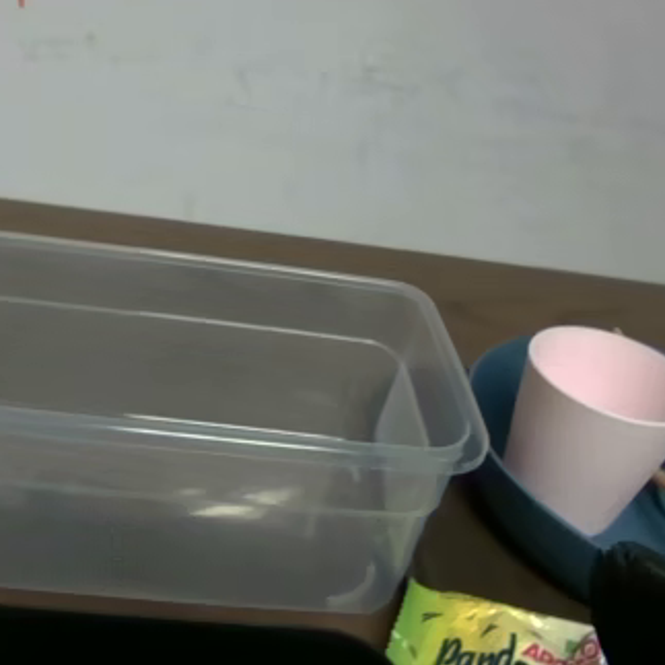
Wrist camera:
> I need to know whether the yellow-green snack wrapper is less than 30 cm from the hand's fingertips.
yes
